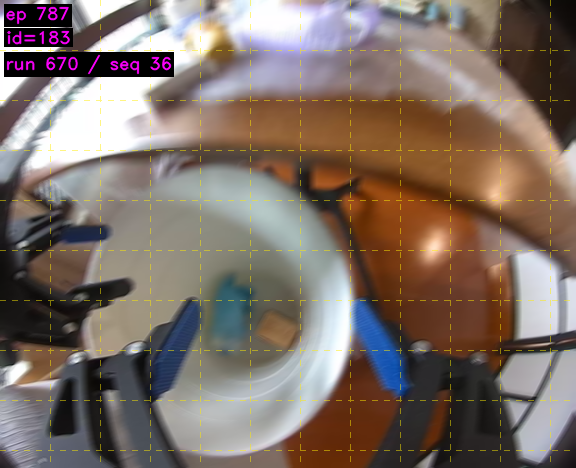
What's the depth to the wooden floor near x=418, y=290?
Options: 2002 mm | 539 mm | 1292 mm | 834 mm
834 mm
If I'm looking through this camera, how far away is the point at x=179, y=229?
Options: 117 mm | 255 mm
255 mm
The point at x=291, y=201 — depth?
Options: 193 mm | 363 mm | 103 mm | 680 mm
193 mm
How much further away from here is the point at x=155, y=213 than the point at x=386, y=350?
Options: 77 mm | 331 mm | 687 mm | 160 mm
160 mm
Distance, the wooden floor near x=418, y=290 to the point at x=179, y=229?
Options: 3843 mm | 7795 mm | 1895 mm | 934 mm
934 mm
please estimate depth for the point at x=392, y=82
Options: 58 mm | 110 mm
110 mm
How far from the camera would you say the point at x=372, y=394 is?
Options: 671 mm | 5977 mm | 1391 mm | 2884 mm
671 mm
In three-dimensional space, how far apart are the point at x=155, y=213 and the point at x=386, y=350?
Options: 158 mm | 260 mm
260 mm
